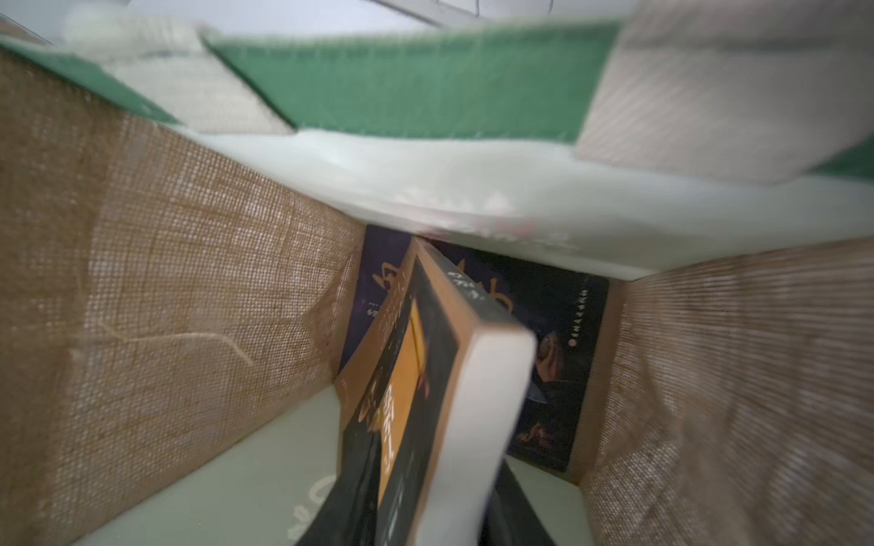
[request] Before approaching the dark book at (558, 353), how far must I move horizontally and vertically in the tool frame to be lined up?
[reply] It's 10.4 centimetres to the right and 7.3 centimetres down.
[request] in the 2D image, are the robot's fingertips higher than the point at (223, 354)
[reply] No.
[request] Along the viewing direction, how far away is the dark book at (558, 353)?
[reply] Estimated at 24.1 centimetres.
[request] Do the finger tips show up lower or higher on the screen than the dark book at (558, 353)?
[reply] The finger tips are lower in the image.
